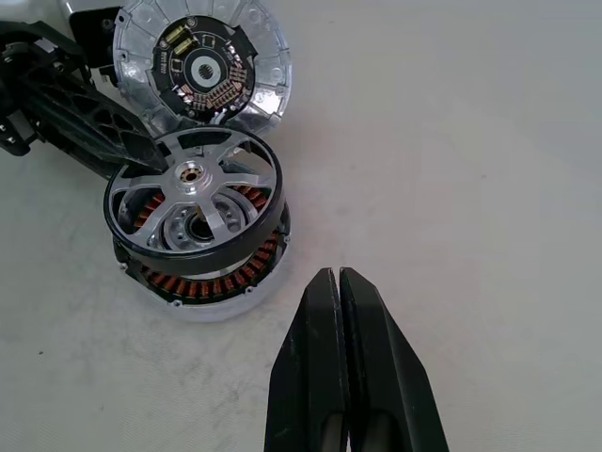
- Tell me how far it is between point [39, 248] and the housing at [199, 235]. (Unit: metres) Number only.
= 0.102
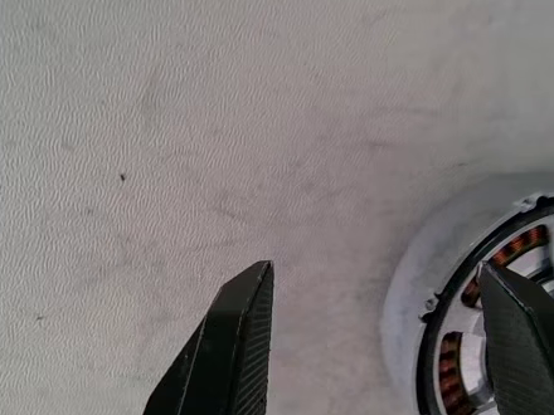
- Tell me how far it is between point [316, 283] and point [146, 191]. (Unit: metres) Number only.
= 0.056
